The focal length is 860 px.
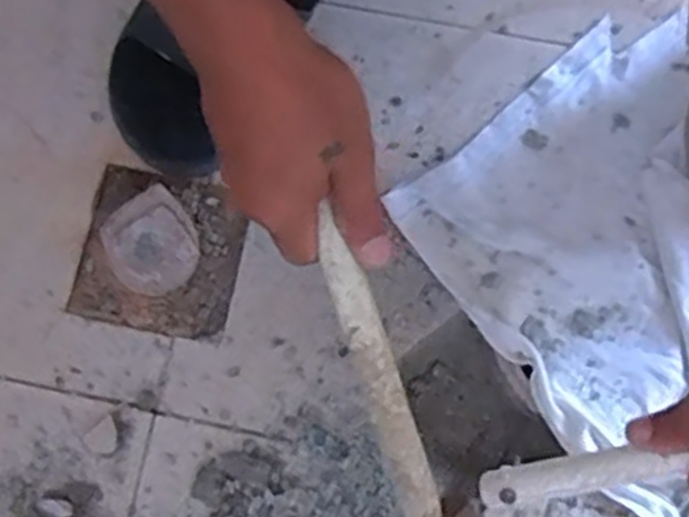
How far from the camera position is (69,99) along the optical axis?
573 mm

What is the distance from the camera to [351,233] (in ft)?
1.425

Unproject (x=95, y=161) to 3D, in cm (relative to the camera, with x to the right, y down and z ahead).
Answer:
(-16.9, -6.6, 56.2)

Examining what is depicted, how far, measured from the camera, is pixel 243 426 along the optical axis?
0.530m

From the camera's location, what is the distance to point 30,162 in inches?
21.97

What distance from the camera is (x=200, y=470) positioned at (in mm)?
520

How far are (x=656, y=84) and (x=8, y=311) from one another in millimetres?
455

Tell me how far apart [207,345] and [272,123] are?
191mm

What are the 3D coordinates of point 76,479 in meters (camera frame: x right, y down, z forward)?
(-0.163, 0.134, 0.512)

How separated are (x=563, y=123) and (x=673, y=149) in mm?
71

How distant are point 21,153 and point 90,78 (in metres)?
0.071

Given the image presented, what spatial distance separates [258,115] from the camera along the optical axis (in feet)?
1.307

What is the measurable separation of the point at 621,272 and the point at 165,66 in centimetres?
31.7

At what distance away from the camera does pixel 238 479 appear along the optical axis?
51.8cm

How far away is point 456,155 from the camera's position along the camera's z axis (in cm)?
57.3

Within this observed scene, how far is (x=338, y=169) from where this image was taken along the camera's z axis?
0.417 metres

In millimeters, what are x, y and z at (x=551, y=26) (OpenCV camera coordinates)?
(140, -161, 609)

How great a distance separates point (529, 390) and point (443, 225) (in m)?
0.114
